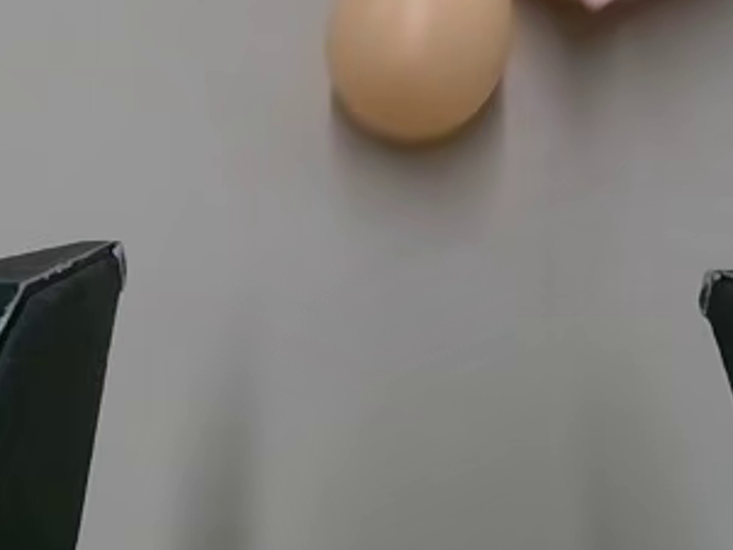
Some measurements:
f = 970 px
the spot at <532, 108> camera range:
9 inches.
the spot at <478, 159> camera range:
9 inches.
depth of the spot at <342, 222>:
8 inches.
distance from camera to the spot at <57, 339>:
3 inches.
